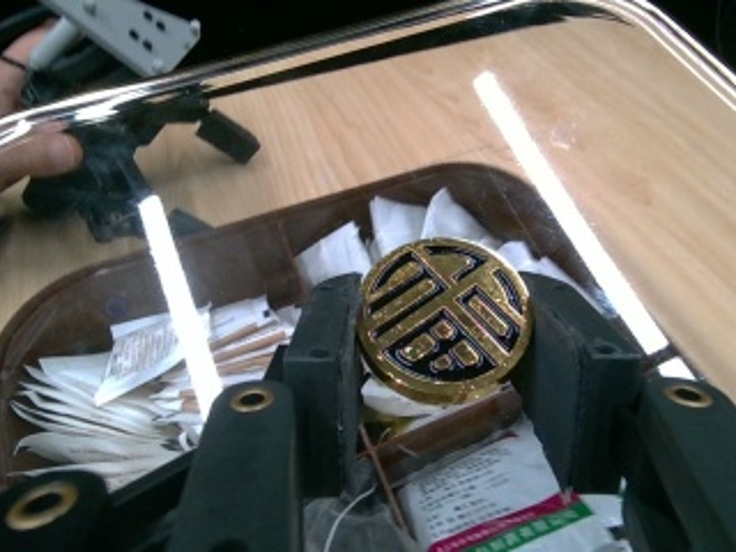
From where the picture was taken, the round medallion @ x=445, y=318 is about 93 mm away.
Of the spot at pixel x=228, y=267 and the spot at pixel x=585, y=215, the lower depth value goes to the spot at pixel x=228, y=267.
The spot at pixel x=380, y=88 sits 432 mm from the camera.
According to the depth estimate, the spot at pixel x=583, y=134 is 380 mm from the camera.
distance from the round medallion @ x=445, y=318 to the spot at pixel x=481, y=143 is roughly 314 mm
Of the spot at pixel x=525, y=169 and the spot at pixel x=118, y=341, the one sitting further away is the spot at pixel x=525, y=169.
